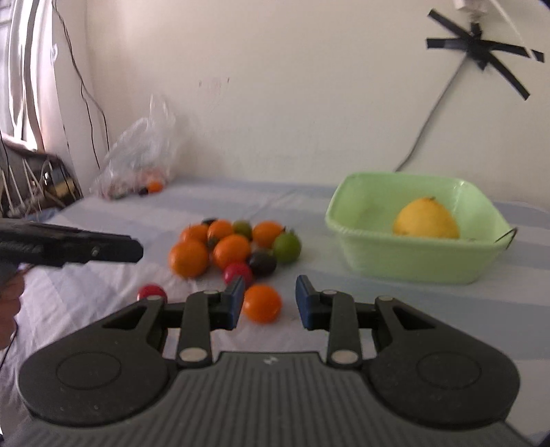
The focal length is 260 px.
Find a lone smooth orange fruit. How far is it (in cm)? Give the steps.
Location: (262, 303)
Edge pixels: (259, 324), (266, 284)
Span in the image = √((266 − 259)² + (324 − 284)²) = 41 px
Actual span ≈ 3.0 cm
Depth = focal length × actual span / span in the image = 260 × 3.0 / 41 = 19.0 cm
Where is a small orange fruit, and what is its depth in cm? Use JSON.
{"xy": [155, 186], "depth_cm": 55.2}
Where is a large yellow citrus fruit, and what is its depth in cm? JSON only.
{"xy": [426, 220], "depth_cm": 18.2}
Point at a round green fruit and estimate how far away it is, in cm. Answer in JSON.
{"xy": [287, 246], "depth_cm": 24.0}
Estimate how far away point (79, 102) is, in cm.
64.4
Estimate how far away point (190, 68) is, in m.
0.48
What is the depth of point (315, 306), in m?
0.10
